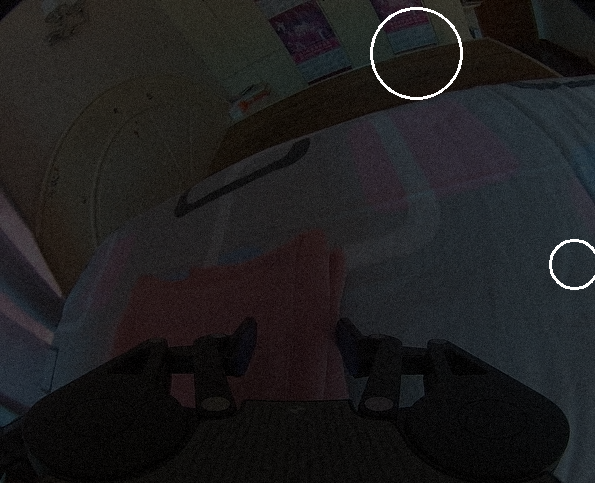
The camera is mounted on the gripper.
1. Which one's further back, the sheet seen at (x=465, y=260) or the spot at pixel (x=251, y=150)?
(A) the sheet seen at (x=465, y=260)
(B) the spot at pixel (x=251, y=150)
B
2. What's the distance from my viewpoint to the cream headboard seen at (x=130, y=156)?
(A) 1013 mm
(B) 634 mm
A
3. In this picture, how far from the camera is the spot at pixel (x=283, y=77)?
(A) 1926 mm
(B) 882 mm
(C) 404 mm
A
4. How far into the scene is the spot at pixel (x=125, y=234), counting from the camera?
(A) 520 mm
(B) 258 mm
A
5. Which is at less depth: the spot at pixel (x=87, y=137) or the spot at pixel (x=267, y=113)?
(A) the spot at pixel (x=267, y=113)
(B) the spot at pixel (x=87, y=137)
B
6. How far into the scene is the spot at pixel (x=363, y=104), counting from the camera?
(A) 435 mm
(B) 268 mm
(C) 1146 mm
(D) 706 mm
C
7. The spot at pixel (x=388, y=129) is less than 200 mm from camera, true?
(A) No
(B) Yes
A
